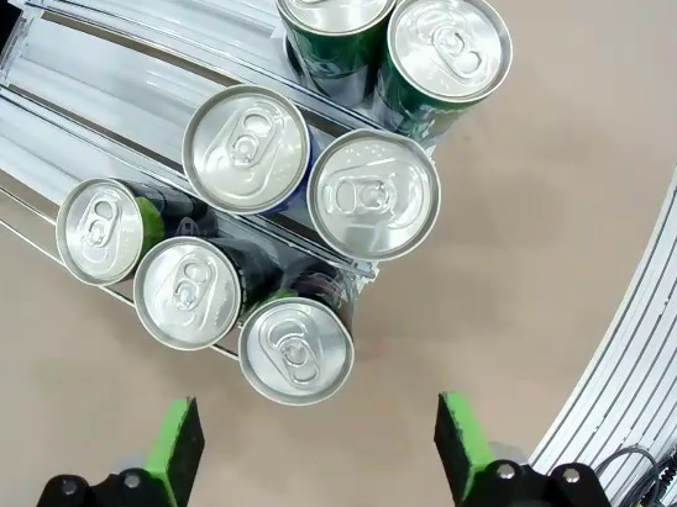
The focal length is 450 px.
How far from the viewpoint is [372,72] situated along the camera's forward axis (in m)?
0.224

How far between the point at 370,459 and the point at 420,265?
6.39 inches

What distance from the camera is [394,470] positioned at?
334 millimetres

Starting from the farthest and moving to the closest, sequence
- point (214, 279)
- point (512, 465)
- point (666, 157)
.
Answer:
point (666, 157), point (214, 279), point (512, 465)

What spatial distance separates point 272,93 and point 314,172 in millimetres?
36

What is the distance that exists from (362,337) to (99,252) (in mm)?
195

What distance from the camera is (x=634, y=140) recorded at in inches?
11.86

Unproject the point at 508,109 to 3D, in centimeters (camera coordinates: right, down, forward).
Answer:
(12.6, -10.7, 30.1)

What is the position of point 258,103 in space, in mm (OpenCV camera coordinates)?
(-31, -60, 167)

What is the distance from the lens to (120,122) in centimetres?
30.1

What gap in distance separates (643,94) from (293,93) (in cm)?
29.0

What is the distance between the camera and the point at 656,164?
0.303m

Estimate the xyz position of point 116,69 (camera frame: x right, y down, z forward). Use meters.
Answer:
(-0.171, -0.145, 0.297)

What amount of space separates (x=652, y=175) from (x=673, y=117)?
6.2cm

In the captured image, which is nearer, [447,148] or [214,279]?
[214,279]

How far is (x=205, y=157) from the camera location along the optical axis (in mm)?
171

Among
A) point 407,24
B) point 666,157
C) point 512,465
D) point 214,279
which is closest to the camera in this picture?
point 512,465

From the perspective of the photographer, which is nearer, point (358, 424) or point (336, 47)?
point (336, 47)

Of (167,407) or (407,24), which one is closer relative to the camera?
(407,24)

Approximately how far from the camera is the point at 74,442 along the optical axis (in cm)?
33.8

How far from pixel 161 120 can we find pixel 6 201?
170 mm

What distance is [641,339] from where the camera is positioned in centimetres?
45.4

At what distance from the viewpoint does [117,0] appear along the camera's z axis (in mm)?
289
